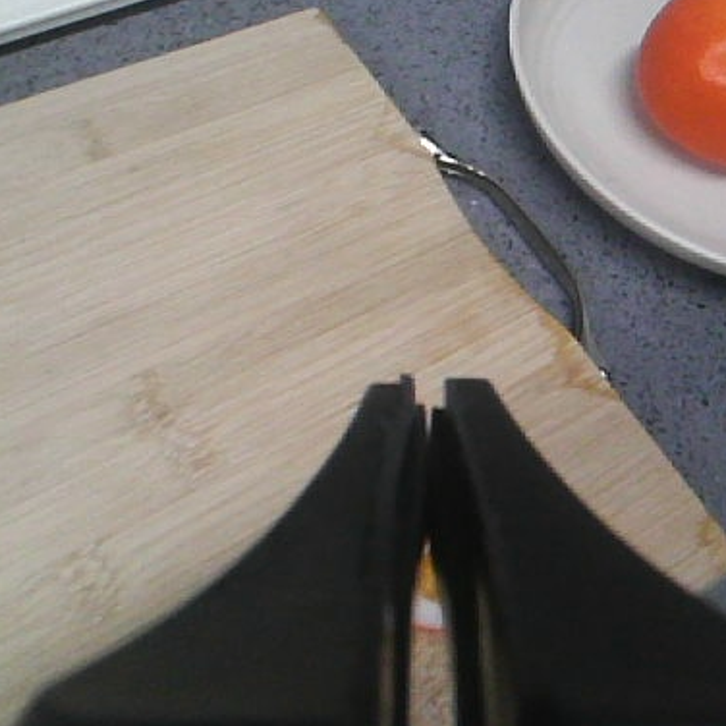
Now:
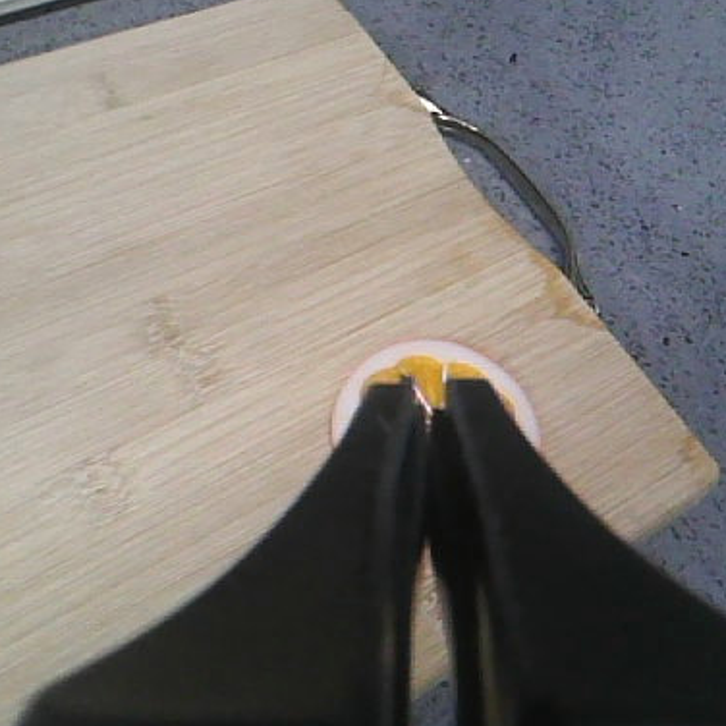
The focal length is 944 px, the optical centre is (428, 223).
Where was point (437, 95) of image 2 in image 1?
[440, 133]
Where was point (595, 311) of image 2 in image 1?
[607, 376]
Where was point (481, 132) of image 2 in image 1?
[487, 175]
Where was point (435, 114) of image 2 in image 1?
[438, 157]
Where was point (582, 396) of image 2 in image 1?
[593, 475]
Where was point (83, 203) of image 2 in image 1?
[69, 266]
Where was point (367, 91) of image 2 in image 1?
[367, 135]
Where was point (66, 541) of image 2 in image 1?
[51, 649]
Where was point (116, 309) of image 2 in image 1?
[103, 386]
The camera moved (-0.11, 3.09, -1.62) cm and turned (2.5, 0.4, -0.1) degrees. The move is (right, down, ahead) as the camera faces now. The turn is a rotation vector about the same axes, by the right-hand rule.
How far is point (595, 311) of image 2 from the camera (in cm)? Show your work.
Match in image 1: (607, 376)
Lens distortion: small
Without the rotation = (607, 376) rotated by (-2.5, -0.4, 0.1) degrees = (601, 419)
Parallax in y = 419 - 311 = 108 px
Pixels from centre = 419 - 223 = 196 px
Depth = (focal length * move down - pixels from centre * move ahead) / parallax = (944 * 3.09 - 196 * (-1.62)) / 108 = (2916.96 - (-317.52)) / 108 = 3234.48 / 108 = 29.9 cm
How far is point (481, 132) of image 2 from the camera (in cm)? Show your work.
Match in image 1: (487, 175)
Lens distortion: small
Without the rotation = (487, 175) rotated by (-2.5, -0.4, 0.1) degrees = (480, 216)
Parallax in y = 216 - 132 = 84 px
Pixels from centre = 216 - 223 = -7 px
Depth = (focal length * move down - pixels from centre * move ahead) / parallax = (944 * 3.09 - (-7) * (-1.62)) / 84 = (2916.96 - 11.34) / 84 = 2905.62 / 84 = 34.6 cm
